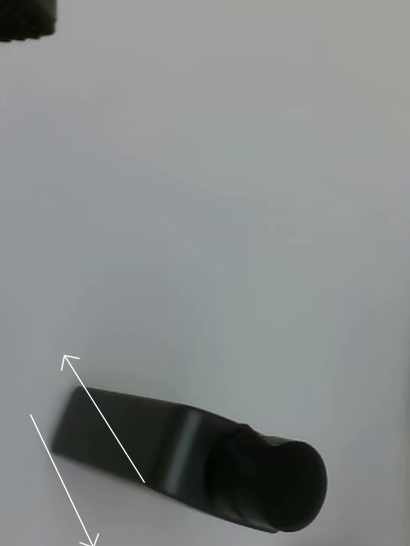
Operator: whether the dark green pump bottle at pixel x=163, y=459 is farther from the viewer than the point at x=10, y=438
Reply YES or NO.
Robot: NO
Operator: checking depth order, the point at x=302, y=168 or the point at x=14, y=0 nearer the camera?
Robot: That's the point at x=14, y=0.
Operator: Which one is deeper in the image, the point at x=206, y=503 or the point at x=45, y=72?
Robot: The point at x=45, y=72 is the more distant one.
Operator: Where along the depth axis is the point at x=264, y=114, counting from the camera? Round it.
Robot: Approximately 45 cm.
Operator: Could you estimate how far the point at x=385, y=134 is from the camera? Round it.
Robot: About 50 cm.
